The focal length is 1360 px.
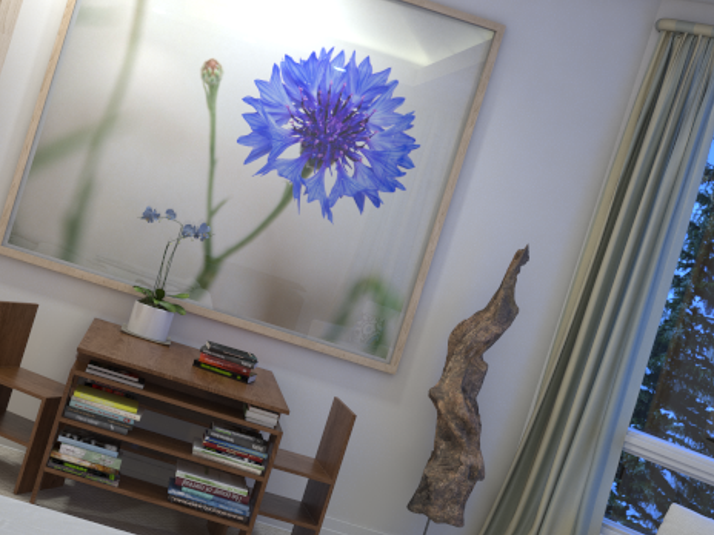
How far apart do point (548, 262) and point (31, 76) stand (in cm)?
220

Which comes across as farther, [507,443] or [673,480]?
[507,443]

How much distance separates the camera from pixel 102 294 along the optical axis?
5.36 meters

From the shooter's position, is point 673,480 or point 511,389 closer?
point 673,480

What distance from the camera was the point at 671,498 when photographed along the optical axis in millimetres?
5253

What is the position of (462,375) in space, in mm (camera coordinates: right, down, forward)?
(402, 417, 5312)

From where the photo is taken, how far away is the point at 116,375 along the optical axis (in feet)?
14.8

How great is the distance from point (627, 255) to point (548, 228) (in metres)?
0.35

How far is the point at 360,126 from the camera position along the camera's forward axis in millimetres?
5432

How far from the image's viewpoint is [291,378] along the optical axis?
548 centimetres

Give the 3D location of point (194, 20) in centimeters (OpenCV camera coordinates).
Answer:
(-64, -97, 532)

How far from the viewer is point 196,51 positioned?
5.33 metres

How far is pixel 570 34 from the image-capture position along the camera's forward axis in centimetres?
553

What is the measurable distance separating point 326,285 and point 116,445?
1255 millimetres

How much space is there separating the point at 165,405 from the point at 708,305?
2133mm

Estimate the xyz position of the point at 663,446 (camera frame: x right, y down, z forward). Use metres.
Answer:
(1.16, 0.68, 5.29)

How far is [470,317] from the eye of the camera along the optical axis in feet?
17.7

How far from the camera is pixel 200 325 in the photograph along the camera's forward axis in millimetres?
5416

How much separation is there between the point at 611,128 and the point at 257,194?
1453mm

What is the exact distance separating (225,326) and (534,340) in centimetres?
125
